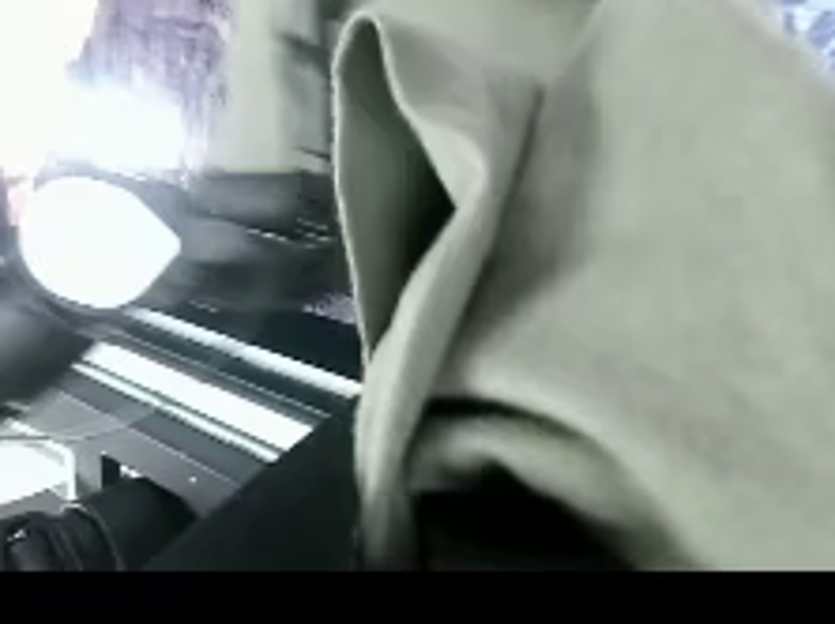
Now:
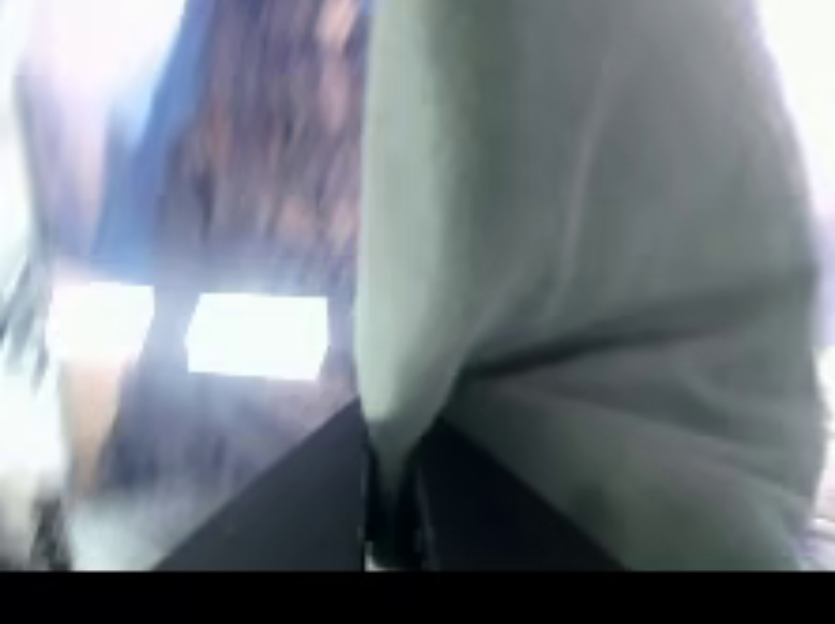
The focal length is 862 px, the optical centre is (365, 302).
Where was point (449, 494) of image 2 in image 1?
on the gripper
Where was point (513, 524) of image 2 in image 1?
on the gripper
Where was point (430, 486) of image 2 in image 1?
on the gripper
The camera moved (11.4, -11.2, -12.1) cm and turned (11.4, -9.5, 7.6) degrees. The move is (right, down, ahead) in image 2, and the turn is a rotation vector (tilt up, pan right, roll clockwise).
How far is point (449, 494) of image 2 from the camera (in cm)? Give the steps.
Match in image 1: it moves with the camera, so can't triangulate
Depth by eye ≈ 12.2 cm
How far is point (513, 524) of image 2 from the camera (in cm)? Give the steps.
Match in image 1: it moves with the camera, so can't triangulate
Depth by eye ≈ 10.9 cm
